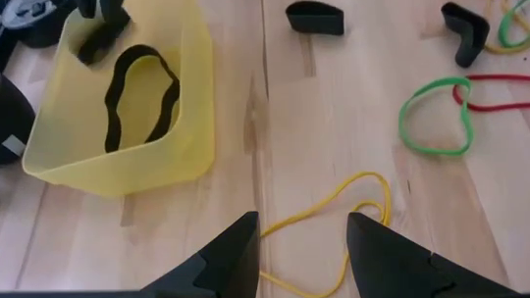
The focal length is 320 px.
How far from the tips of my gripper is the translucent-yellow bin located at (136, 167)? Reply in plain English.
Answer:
Measured at the fingertips, my distance to the translucent-yellow bin located at (136, 167) is 156 millimeters.
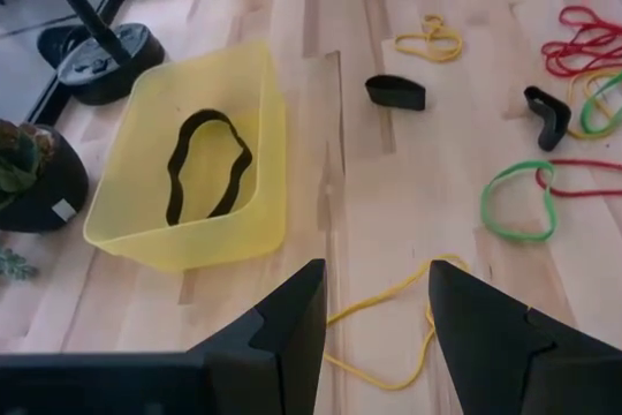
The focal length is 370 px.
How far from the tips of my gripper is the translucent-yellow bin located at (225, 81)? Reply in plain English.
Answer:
Measured at the fingertips, my distance to the translucent-yellow bin located at (225, 81) is 310 millimeters.
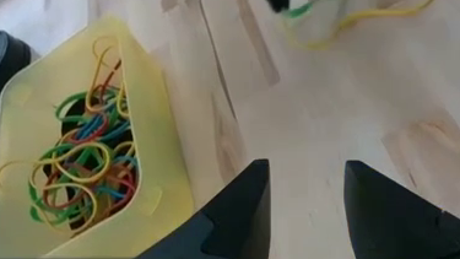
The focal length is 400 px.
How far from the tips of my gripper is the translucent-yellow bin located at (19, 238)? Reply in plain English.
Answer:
Measured at the fingertips, my distance to the translucent-yellow bin located at (19, 238) is 256 millimeters.
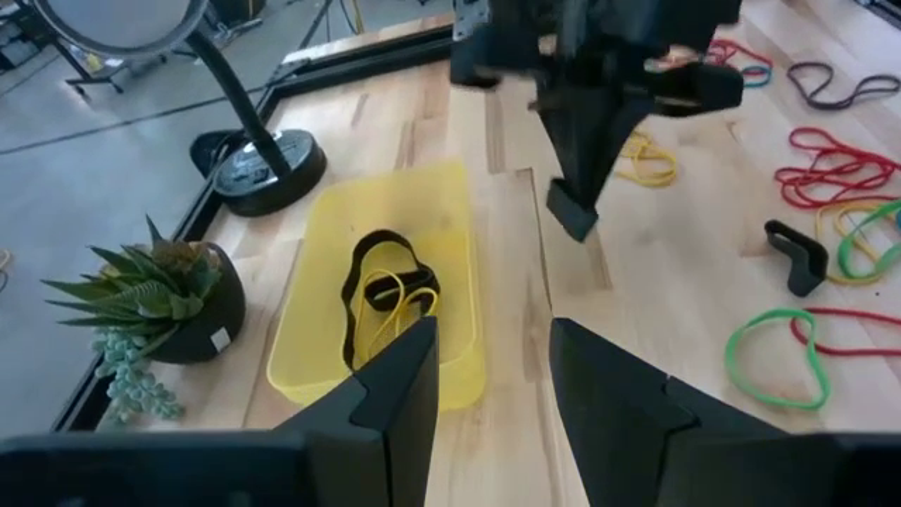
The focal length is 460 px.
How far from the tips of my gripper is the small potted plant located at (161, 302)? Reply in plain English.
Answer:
Measured at the fingertips, my distance to the small potted plant located at (161, 302) is 281 millimeters.
